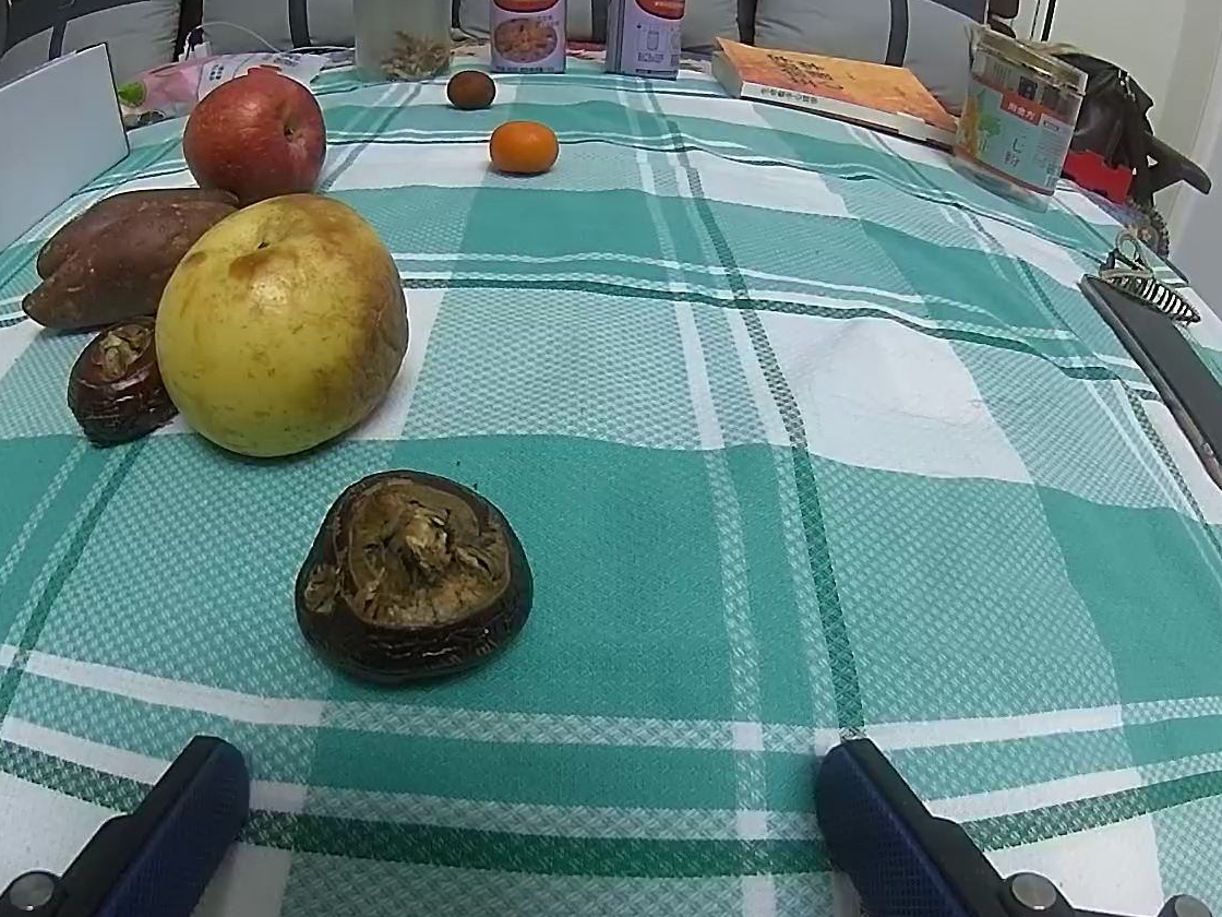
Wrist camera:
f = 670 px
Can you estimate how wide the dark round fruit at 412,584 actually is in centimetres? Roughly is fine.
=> 4 cm
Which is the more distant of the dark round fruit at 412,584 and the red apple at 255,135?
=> The red apple
